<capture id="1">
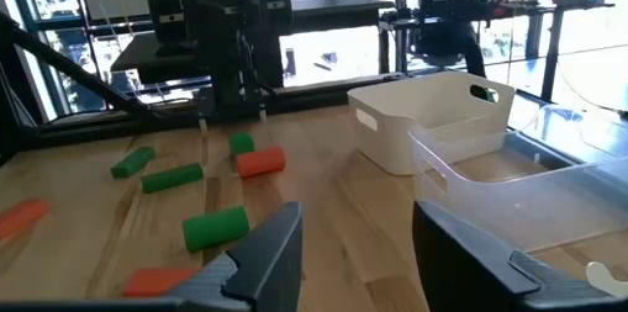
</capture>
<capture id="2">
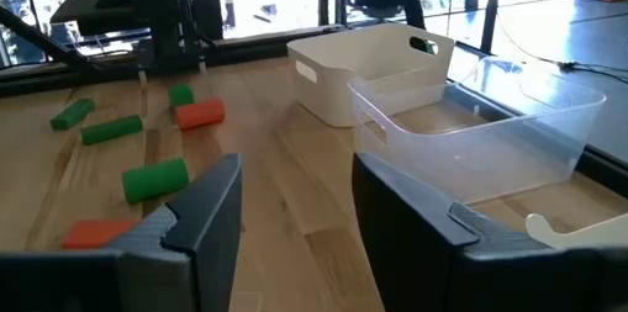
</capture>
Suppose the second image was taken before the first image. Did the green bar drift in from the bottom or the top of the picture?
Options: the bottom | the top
the top
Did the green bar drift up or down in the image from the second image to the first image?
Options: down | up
down
